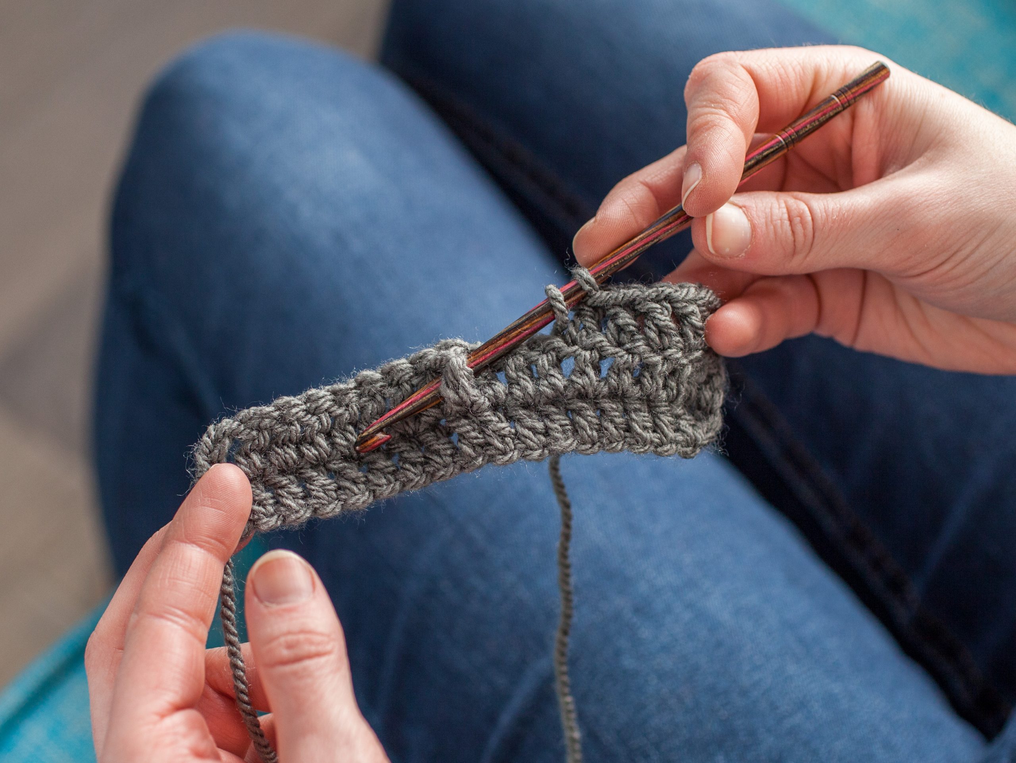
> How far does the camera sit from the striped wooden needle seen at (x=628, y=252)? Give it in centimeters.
About 20.6 cm.
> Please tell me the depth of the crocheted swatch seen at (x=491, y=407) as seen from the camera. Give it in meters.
I'd say 0.203 m.
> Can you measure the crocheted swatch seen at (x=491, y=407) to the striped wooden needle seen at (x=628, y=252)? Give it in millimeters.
approx 48 mm
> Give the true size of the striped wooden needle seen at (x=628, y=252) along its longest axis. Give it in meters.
close to 0.149 m
